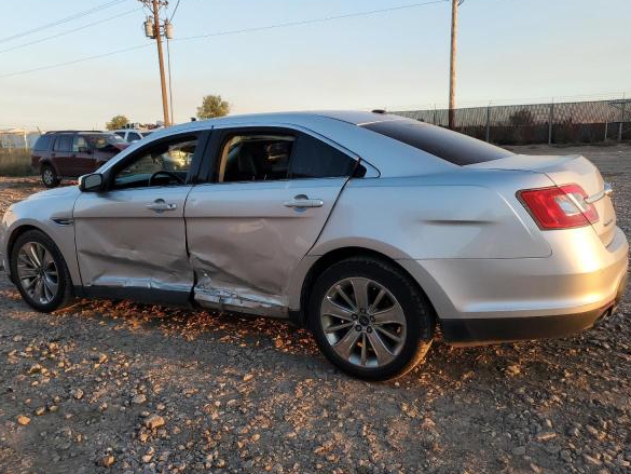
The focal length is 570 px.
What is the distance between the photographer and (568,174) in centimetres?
306

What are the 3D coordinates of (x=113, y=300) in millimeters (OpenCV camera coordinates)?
(-1735, 547, 4850)

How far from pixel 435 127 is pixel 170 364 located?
95.2 inches

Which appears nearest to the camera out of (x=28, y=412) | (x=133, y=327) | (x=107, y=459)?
(x=107, y=459)

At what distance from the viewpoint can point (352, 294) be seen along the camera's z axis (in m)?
3.31

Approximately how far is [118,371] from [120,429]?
76cm

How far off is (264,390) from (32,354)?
5.83 ft

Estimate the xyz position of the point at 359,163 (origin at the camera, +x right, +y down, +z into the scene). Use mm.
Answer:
(259, -430, 3337)

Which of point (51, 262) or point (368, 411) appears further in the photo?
point (51, 262)

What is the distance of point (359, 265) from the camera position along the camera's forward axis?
3.23m

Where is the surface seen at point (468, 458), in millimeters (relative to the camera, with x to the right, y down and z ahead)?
(703, 1016, 2609)

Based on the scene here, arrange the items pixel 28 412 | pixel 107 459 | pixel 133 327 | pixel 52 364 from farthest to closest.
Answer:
pixel 133 327, pixel 52 364, pixel 28 412, pixel 107 459

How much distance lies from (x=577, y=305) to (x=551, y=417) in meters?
0.60

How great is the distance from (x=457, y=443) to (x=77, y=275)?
328cm

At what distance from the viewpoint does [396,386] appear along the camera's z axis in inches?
131

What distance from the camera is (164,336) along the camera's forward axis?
166 inches

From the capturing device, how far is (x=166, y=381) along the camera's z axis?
3471 mm

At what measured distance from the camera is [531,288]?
286 centimetres

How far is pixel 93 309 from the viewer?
4.94 m

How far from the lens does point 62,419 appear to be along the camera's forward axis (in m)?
3.04

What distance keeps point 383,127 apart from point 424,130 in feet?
1.16

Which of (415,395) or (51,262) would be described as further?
(51,262)
